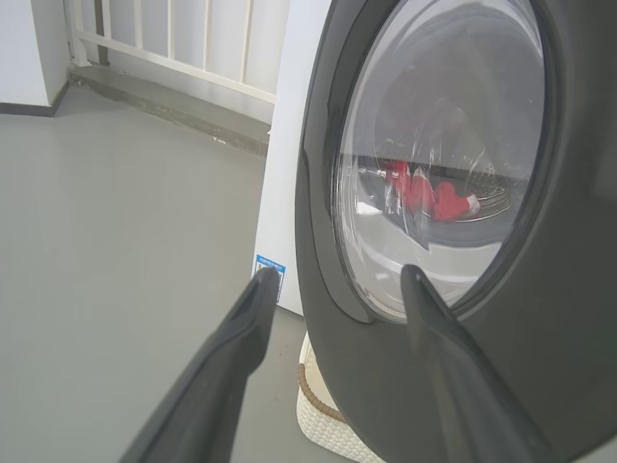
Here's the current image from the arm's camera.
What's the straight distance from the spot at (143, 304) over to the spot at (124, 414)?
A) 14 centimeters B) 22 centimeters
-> B
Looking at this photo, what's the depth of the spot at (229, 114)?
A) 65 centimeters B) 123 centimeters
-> B
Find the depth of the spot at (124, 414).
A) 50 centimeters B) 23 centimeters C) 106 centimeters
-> A
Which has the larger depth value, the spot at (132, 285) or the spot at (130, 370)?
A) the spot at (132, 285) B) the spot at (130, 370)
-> A
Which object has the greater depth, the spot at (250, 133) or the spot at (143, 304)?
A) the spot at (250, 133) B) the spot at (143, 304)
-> A
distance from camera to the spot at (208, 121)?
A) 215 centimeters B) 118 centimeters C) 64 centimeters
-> B
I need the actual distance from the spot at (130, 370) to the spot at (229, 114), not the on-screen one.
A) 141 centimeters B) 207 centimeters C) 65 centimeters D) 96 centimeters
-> D
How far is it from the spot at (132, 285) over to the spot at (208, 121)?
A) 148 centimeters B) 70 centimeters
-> B
